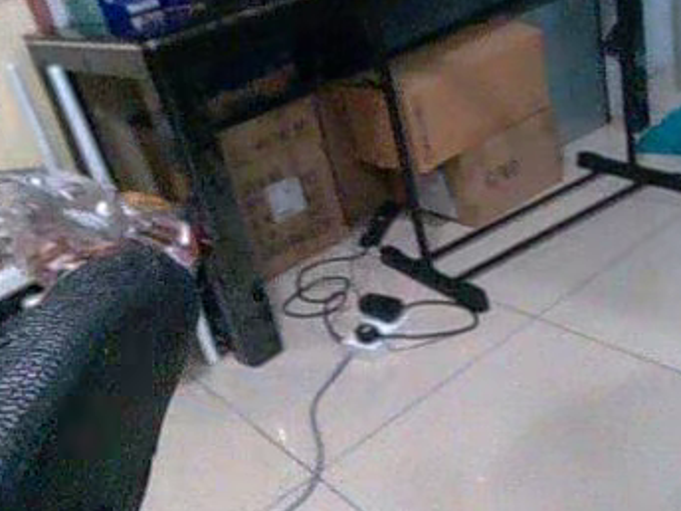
the depth at the spot at pixel (434, 379)?
4.9 ft
What distance is there between the spot at pixel (97, 4) and the spot at pixel (434, 379)?
3.4 ft
distance from camera to the spot at pixel (97, 4)?
5.6 ft
The spot at pixel (369, 335): less than 13 ft from camera? (Y/N)
Y
How far away from the viewer does the spot at pixel (343, 506) sit?
4.2 ft
Distance of the spot at pixel (52, 165) from the lens?
6.5 ft
Estimate the camera's range to the spot at pixel (92, 280).
0.3 ft
Report the depth value at the spot at pixel (117, 30).
5.2 ft
